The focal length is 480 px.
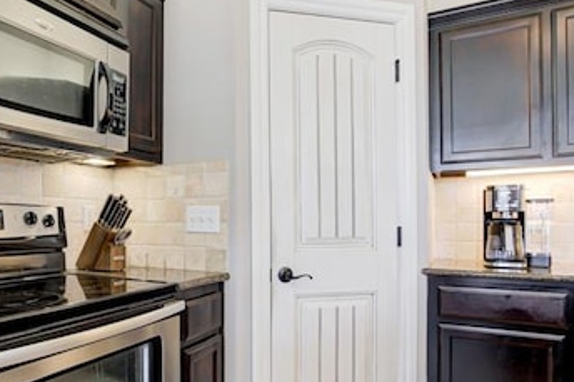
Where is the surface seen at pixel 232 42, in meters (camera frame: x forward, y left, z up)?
(2.11, 0.25, 0.64)

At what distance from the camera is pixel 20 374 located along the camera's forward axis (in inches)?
38.3

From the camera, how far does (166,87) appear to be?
2218 millimetres

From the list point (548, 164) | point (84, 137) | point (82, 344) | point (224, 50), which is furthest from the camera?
point (548, 164)

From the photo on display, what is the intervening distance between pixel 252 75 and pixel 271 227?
0.67 m

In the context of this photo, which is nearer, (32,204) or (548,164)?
(32,204)

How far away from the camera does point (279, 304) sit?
211 cm

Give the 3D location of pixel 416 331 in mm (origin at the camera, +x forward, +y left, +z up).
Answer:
(2393, -590, -672)

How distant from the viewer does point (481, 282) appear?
2.39 metres

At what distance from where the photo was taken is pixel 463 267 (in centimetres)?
249

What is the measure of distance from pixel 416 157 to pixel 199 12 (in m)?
1.21

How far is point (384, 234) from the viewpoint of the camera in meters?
2.36

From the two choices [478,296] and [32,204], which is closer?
[32,204]

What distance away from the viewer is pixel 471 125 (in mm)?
2723

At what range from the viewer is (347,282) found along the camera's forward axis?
7.43 feet

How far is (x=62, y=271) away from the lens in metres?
1.85

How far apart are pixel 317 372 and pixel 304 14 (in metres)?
1.62

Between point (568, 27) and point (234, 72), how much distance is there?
1.62 meters

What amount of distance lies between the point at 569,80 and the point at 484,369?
1411 mm

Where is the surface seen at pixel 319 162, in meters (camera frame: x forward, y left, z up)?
(2.24, -0.13, 0.12)

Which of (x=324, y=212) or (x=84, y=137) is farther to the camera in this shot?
(x=324, y=212)

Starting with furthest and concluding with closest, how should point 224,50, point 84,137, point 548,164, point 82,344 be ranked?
1. point 548,164
2. point 224,50
3. point 84,137
4. point 82,344

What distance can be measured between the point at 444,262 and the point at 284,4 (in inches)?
60.9
